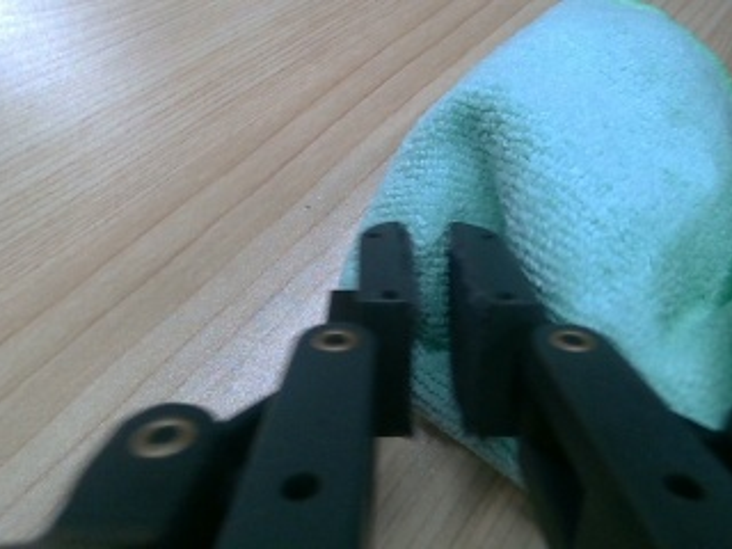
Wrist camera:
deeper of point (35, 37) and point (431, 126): point (35, 37)
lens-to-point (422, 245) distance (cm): 10.1
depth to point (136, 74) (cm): 15.5
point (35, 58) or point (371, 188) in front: point (371, 188)
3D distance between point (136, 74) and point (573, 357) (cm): 15.2
